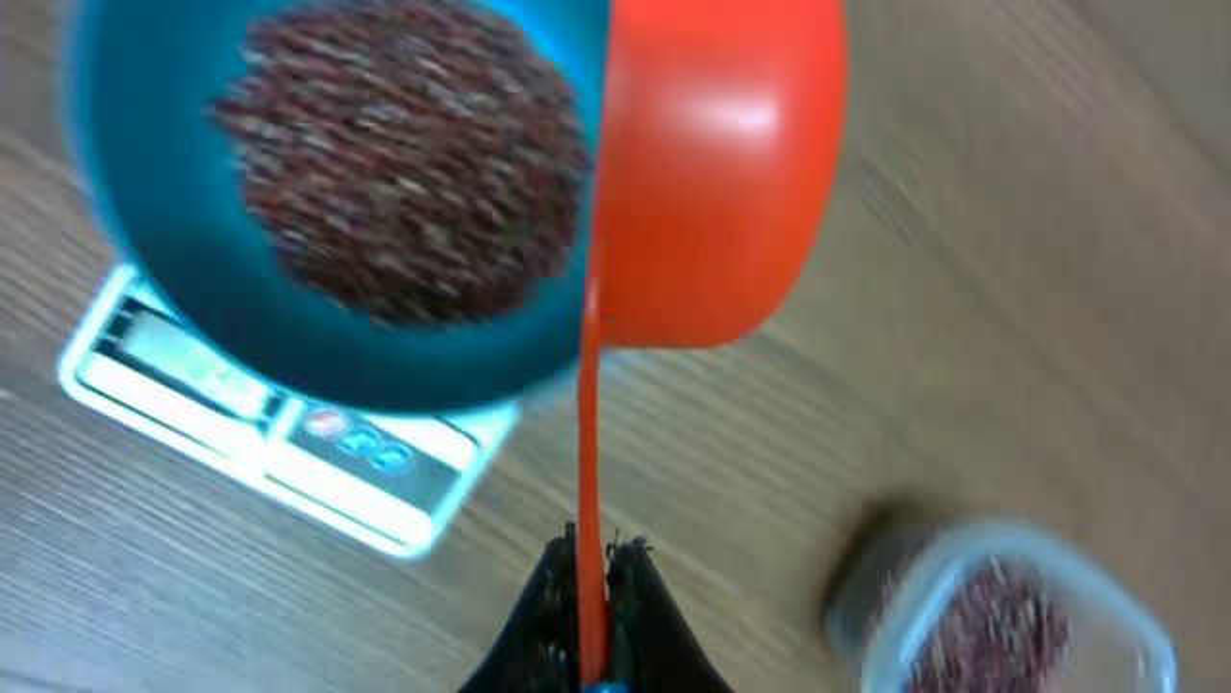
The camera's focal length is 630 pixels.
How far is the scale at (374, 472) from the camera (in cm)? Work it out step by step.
Physical span ≈ 15.7 cm
Edges: (70, 343), (474, 486)
Span in the image = √((474 - 70)² + (486 - 343)²) = 429 px
Depth = focal length × physical span / span in the image = 630 × 15.7 / 429 = 23.1 cm
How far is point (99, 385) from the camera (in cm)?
22.8
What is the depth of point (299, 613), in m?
0.266
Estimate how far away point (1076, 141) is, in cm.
34.7
